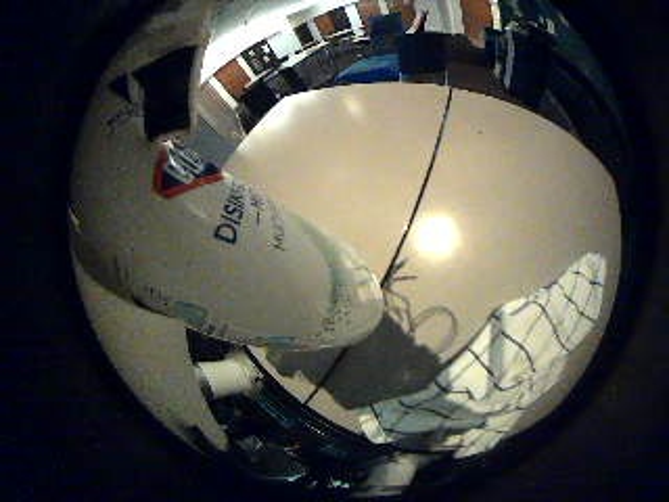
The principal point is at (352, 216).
**Okay, how far behind pixel x=341, y=132 does pixel x=387, y=72 sit?**
795mm farther.

**In this photo, does pixel x=366, y=80 lie less than 2000mm from the point the shot was taken from? Reply YES or NO.**
YES

**Estimate how far pixel x=364, y=107 lies from pixel x=341, y=132 in the physical scene.**
Around 126mm, point to point.

**Along the viewing direction, how far away is pixel x=329, y=99?**
Depth: 538mm.

**Which of pixel x=325, y=191 and pixel x=256, y=90 is at the front, depth-wise?**
Looks like pixel x=325, y=191.

**What's the camera's distance to pixel x=364, y=107?**
424mm.

